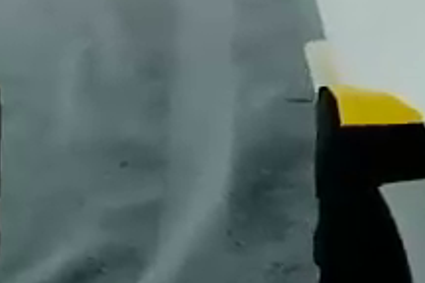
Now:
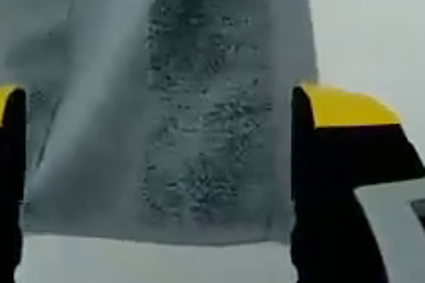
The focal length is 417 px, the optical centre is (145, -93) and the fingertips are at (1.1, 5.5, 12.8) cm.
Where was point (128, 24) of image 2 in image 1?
[208, 203]
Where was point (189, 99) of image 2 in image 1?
[254, 259]
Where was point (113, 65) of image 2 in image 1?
[193, 232]
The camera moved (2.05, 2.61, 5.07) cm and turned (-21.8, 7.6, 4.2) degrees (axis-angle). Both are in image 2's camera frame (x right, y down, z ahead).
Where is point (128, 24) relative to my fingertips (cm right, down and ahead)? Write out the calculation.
Same point in image 1: (208, 203)
Lens distortion: too large to triangulate
Depth ≈ 15.8 cm
Right of the camera ≈ -0.6 cm
Down from the camera ≈ 4.6 cm
From the fingertips = (right, down, depth) − fingertips = (-0.6, 4.6, 15.8) − (1.1, 5.5, 12.8) = (-1.7, -0.9, 3.0) cm
Between the fingers? no
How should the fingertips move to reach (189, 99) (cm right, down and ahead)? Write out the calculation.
Same point in image 1: (254, 259)
Lens distortion: too large to triangulate
Depth ≈ 13.3 cm
Right of the camera ≈ 1.5 cm
Down from the camera ≈ 6.7 cm
From the fingertips = (right, down, depth) − fingertips = (1.5, 6.7, 13.3) − (1.1, 5.5, 12.8) = (0.4, 1.2, 0.5) cm
Between the fingers? maybe
